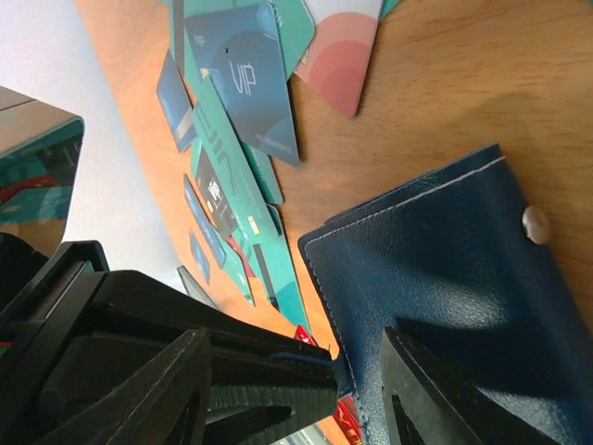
If objects in the photo were listed from top to bottom, which of the teal VIP card located at (235, 180) or the blue VIP card located at (171, 93) would come earlier? Format: JSON Answer: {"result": "the blue VIP card"}
In a per-half count of items, which half's total, right or left, does the card holder located at (435, 260) add to? Format: JSON Answer: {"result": "right"}
If the gripper must move away from the blue VIP card located at (171, 93), should it shift left or right in this view? Format: JSON Answer: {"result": "right"}
